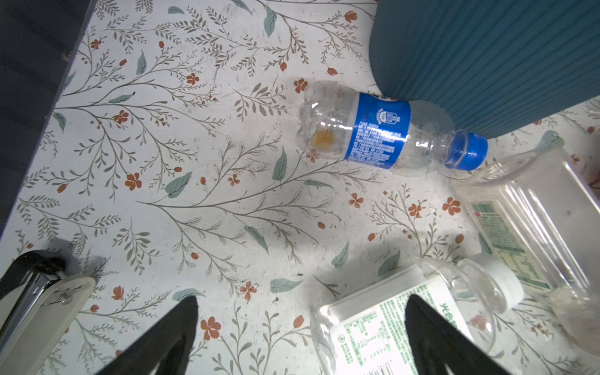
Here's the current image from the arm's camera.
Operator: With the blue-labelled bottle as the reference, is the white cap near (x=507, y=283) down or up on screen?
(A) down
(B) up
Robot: (A) down
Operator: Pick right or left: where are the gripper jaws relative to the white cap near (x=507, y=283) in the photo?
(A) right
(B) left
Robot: (B) left
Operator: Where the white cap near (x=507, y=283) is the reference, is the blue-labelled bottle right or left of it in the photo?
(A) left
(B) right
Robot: (A) left
